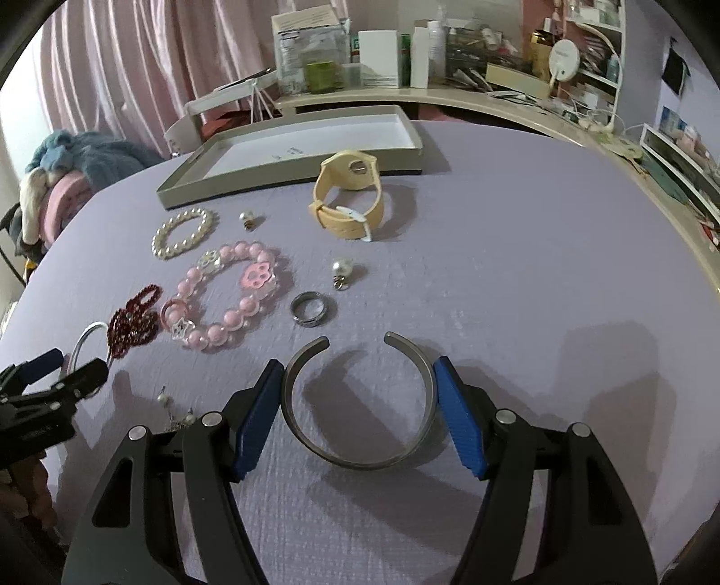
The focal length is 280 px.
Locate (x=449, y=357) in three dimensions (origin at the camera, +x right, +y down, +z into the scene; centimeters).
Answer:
(4.6, 3.3, 13.4)

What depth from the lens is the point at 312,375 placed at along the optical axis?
0.438 feet

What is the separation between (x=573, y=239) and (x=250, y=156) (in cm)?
38.2

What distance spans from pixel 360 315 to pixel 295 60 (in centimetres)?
75.1

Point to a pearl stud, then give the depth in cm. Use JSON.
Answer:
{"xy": [246, 218], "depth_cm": 21.4}

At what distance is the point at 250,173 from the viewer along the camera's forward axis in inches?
9.42

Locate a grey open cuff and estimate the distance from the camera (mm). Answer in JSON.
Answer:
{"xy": [358, 405], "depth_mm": 122}

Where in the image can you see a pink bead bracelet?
[225,299]

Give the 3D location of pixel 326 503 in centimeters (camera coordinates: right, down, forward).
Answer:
(-1.4, 9.1, 9.4)

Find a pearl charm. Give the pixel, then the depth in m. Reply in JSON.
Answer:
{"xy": [342, 270], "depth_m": 0.167}

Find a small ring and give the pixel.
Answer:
(308, 308)

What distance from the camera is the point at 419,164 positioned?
23.8 cm

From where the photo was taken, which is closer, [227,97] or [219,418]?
[219,418]

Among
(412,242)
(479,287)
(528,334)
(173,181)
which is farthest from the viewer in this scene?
(173,181)

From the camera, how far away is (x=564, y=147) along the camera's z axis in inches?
12.61

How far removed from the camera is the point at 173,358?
0.468 feet

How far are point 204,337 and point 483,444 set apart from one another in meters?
0.15

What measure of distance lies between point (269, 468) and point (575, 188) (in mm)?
383

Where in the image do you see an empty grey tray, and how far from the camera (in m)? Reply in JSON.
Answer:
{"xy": [287, 173], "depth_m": 0.243}

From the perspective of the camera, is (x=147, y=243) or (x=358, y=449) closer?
(x=358, y=449)

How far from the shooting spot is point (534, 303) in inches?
5.85

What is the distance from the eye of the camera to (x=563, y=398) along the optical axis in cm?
11.0

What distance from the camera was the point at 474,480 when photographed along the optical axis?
94 mm
